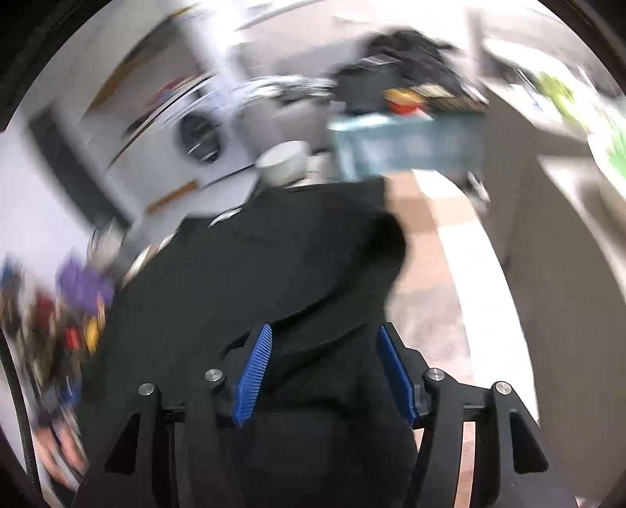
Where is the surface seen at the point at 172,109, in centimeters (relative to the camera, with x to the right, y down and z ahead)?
(-129.9, -140.1, 139.9)

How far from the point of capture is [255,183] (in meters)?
1.69

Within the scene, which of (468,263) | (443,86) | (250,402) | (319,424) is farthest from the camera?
(443,86)

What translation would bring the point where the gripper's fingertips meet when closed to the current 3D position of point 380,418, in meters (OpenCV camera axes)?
(0.041, 0.071, 0.018)

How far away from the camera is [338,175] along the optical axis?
91.7 cm

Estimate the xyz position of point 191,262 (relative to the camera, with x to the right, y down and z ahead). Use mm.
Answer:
(-222, -16, 362)

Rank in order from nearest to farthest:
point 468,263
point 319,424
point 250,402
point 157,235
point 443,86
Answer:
point 250,402 < point 319,424 < point 468,263 < point 443,86 < point 157,235

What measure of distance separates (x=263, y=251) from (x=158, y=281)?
235mm

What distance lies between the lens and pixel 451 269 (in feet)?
0.73

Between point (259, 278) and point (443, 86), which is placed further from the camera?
point (443, 86)

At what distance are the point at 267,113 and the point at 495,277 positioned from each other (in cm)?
175.1

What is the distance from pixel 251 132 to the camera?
4.960ft

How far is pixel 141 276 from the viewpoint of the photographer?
1.339 feet

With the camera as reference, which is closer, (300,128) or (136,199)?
(300,128)

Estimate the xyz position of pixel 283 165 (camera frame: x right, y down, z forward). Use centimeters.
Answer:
(-22.5, -61.0, 126.0)

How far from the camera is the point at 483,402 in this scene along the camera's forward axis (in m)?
0.06

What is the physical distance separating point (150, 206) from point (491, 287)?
318.8cm

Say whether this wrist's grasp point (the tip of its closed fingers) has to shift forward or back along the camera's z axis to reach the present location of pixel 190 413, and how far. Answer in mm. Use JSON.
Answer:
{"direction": "back", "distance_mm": 74}

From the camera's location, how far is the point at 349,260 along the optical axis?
244 millimetres

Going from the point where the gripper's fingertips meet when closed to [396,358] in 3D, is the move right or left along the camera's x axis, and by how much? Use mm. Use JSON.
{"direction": "right", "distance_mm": 28}

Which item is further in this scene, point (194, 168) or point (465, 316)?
point (194, 168)

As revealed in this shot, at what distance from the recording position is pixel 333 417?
164mm

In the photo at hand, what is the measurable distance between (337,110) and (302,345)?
1.10m

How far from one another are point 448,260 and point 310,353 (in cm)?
17.0

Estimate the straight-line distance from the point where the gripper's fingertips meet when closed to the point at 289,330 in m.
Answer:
0.10

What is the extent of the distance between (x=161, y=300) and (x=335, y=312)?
29.7cm

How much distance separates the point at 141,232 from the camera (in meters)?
2.17
